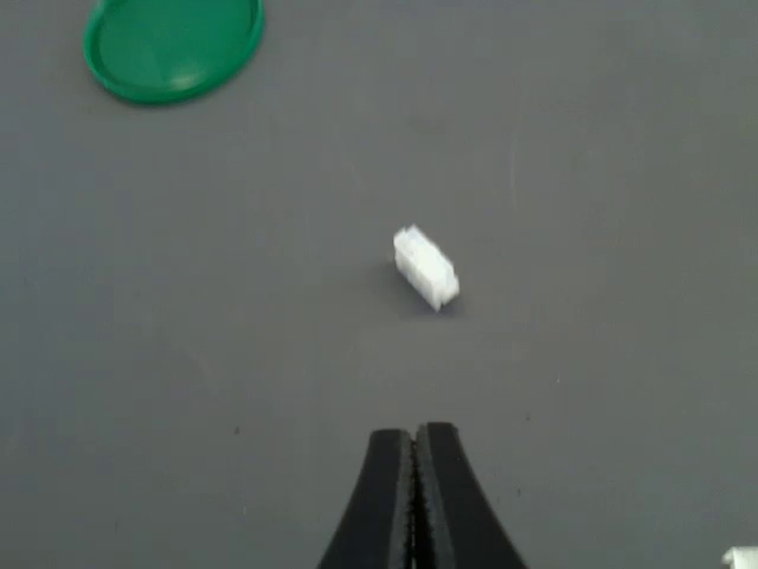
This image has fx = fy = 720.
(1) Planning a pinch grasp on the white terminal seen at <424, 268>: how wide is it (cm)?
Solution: My estimate is 1.7 cm.
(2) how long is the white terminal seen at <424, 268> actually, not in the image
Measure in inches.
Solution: About 1.3 in.
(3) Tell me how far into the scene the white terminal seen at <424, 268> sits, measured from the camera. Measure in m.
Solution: Roughly 0.261 m from the viewpoint.
